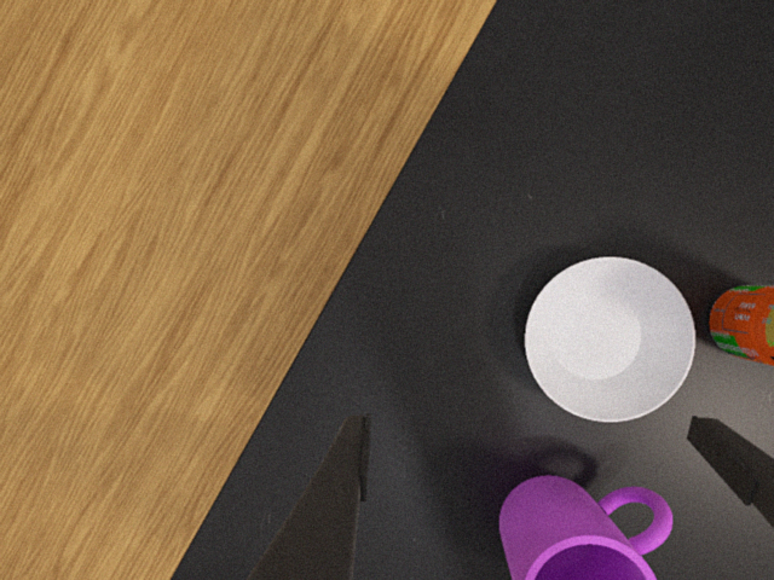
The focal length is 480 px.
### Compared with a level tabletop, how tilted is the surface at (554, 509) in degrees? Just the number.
89

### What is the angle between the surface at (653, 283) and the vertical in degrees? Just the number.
37

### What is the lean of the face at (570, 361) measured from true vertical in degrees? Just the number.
89

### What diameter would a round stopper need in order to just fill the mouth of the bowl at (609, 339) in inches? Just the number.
4.3

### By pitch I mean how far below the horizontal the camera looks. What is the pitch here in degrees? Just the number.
86

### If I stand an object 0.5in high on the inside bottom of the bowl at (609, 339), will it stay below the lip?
yep

